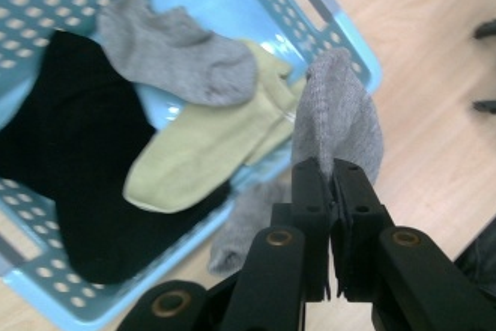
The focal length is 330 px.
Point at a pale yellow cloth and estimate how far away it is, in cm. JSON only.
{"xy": [217, 139], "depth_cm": 30.3}
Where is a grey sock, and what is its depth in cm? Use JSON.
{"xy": [170, 56], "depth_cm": 28.8}
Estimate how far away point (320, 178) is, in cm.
10.0
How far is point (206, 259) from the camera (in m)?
0.308
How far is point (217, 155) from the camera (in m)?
0.300
